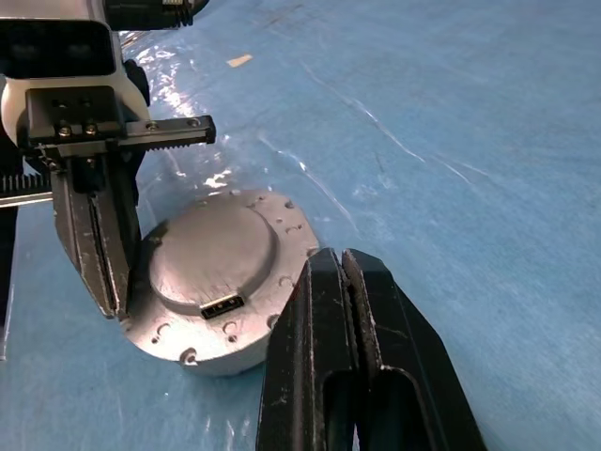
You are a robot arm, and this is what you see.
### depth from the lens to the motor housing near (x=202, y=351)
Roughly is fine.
14 cm

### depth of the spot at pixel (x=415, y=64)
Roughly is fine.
29 cm

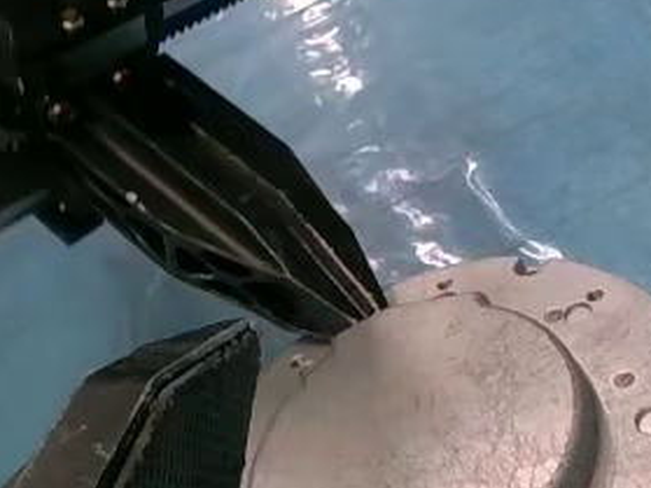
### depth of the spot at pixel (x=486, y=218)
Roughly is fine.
24 cm

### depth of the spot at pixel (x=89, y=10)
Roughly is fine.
18 cm

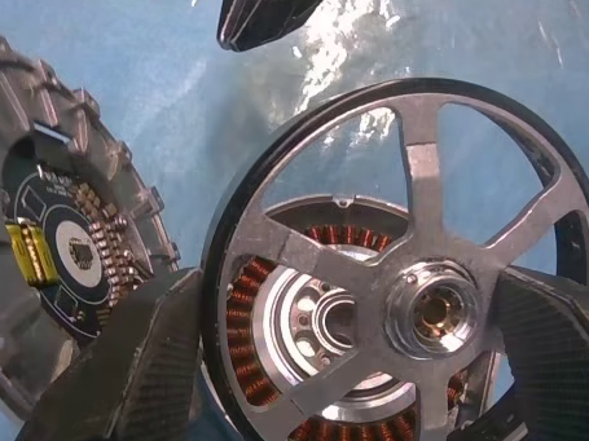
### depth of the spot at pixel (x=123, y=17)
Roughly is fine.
28 cm

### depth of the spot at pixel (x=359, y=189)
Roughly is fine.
22 cm

